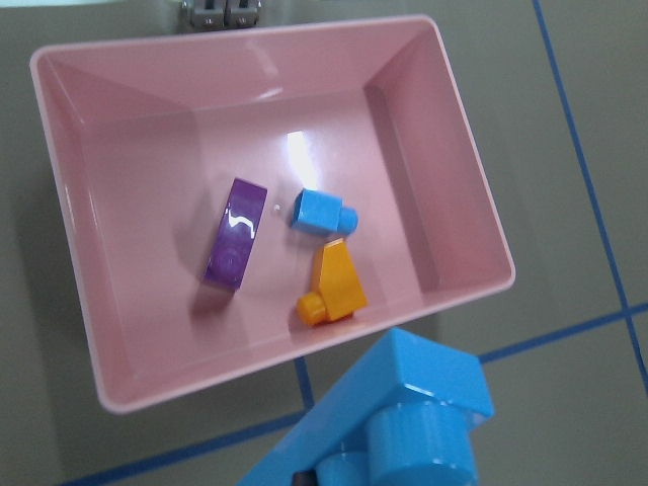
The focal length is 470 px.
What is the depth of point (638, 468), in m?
0.516
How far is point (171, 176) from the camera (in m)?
0.426
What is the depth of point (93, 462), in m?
0.366
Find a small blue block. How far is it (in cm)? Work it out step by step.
Position in the image: (320, 213)
Endpoints: (294, 208), (357, 220)
Apparent size = √((357 − 294)² + (220 − 208)²) = 64 px
Actual size ≈ 6.2 cm
Depth = focal length × actual size / apparent size = 470 × 6.2 / 64 = 45.5 cm
